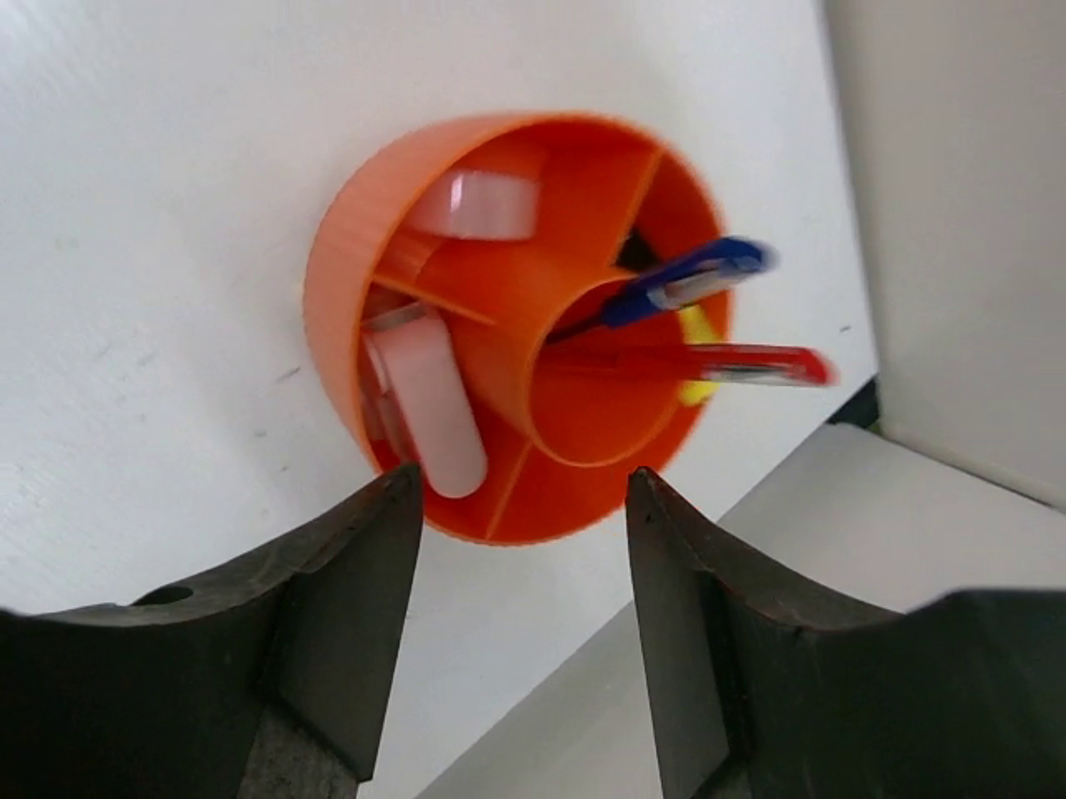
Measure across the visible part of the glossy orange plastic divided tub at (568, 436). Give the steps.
Physical size ~ 13.9 cm
Opposite edges: (483, 541), (528, 113)
Size in pixels = sqrt((528 - 483)**2 + (541 - 113)**2) = 430 px
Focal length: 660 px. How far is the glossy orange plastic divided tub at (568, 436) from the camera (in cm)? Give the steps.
Distance from the camera = focal length * physical size / size in pixels = 660 * 13.9 / 430 = 21.3 cm
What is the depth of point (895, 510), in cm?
47.7
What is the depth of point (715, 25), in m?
0.313
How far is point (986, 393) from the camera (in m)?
0.428
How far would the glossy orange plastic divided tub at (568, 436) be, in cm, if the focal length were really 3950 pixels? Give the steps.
Distance from the camera = focal length * physical size / size in pixels = 3950 * 13.9 / 430 = 127.7 cm
